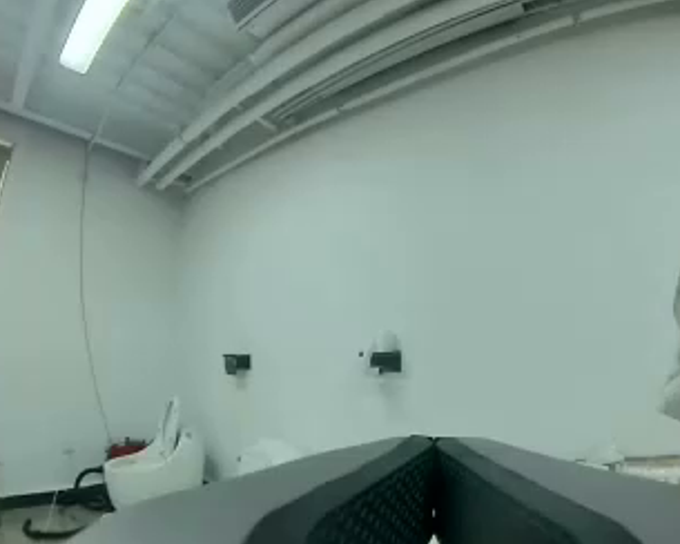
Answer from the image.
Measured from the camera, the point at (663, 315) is 0.8 m away.
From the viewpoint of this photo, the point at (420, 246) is 1.6 m away.
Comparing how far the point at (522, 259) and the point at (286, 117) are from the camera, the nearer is the point at (522, 259).
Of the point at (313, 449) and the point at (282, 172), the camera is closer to the point at (313, 449).
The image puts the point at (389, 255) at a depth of 1.7 m.
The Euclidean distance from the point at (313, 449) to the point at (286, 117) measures 2.1 m.
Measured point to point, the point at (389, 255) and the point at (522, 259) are 0.7 m apart.
